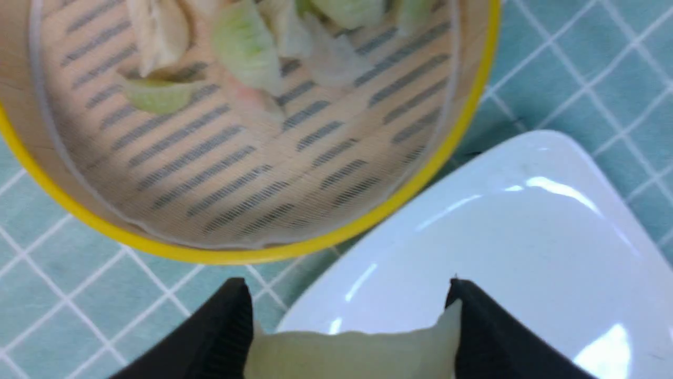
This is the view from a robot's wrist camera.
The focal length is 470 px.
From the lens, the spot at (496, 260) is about 31.2 centimetres away.
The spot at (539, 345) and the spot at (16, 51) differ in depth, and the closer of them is the spot at (539, 345).
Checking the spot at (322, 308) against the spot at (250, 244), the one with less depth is the spot at (250, 244).
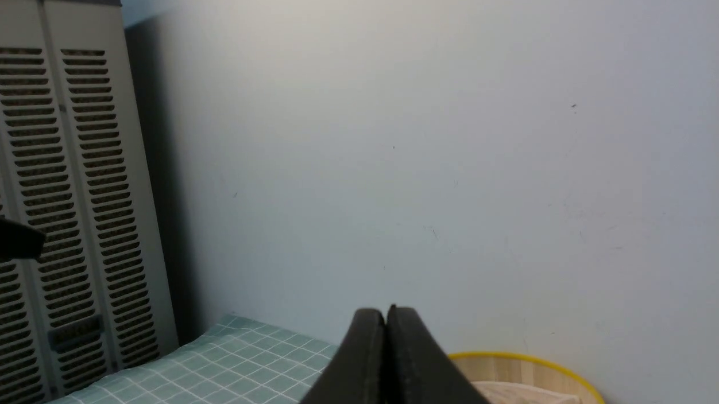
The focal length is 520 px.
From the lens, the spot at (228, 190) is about 108.6 centimetres away.
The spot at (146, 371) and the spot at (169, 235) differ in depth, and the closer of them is the spot at (146, 371).
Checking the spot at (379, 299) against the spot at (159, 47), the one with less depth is the spot at (379, 299).
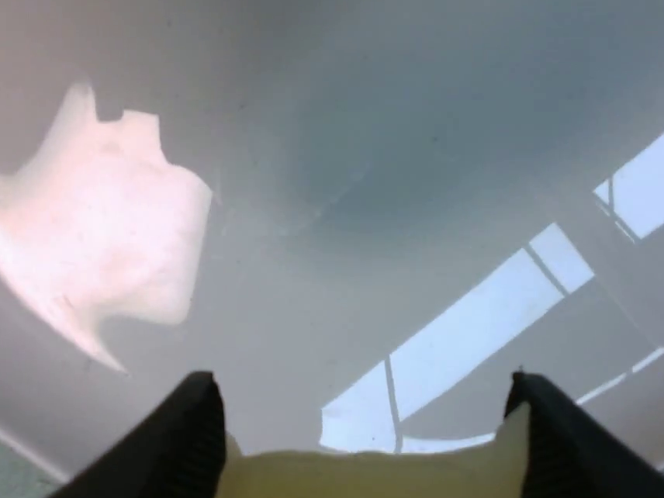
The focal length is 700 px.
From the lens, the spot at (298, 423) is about 18.6 centimetres away.
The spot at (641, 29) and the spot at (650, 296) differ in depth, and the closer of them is the spot at (641, 29).
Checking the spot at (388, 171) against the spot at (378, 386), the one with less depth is the spot at (388, 171).
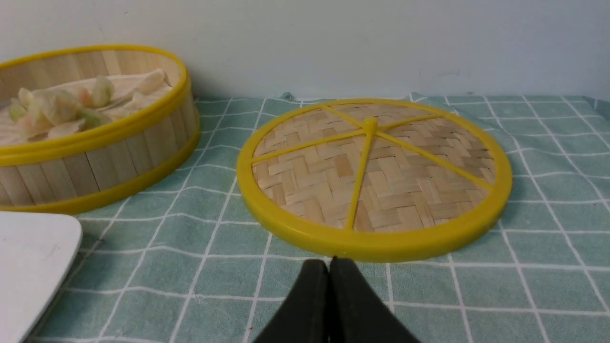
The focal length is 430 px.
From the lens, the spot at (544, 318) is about 28.6 centimetres away.
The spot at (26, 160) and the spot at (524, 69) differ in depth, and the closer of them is the spot at (26, 160).
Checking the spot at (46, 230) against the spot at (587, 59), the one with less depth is the spot at (46, 230).
